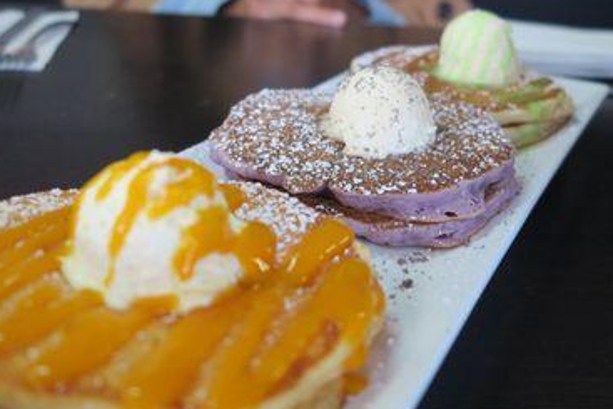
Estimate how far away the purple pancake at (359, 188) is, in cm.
33.6
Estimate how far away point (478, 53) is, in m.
0.45
